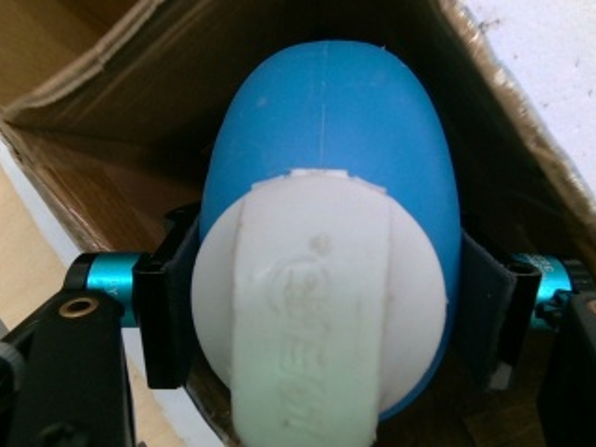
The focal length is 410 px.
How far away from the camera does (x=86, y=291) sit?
0.073 metres

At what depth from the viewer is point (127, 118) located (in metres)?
0.123

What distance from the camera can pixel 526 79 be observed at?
236mm

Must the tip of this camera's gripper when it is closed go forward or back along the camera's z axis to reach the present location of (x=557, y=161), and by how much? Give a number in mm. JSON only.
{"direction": "back", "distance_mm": 32}

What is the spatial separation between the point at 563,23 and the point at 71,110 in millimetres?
260

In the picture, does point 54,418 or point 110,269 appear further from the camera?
point 110,269

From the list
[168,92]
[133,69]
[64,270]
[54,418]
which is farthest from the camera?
[64,270]

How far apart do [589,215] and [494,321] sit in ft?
0.098

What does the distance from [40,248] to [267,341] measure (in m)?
0.287

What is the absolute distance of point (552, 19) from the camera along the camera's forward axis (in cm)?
23.3

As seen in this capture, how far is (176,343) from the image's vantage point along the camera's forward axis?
0.079 metres

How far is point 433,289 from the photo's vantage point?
7.2cm

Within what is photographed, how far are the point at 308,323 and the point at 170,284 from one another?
32 mm

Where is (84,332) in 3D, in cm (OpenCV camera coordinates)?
(-3.4, 1.7, 6.2)

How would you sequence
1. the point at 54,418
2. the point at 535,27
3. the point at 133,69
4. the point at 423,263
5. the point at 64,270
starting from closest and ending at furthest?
the point at 54,418 → the point at 423,263 → the point at 133,69 → the point at 535,27 → the point at 64,270

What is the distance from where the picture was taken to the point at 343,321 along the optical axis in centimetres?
5.8

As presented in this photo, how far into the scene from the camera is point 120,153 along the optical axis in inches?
5.18

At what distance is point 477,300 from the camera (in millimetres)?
84

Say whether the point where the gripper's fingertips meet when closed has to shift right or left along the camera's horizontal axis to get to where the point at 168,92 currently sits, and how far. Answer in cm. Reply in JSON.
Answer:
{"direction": "left", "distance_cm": 4.5}

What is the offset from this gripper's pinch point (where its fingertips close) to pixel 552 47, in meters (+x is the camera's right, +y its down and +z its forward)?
(0.139, -0.108, 0.120)

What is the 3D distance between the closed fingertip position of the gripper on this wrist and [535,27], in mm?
213

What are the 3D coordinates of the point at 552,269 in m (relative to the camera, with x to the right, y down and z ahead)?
(0.050, 0.009, 0.082)

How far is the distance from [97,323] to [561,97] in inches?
10.47

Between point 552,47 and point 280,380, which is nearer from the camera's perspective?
point 280,380

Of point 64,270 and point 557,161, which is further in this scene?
point 64,270

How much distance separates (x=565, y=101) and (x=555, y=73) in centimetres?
1.7

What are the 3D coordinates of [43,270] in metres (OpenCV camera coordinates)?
(-0.183, 0.034, 0.282)
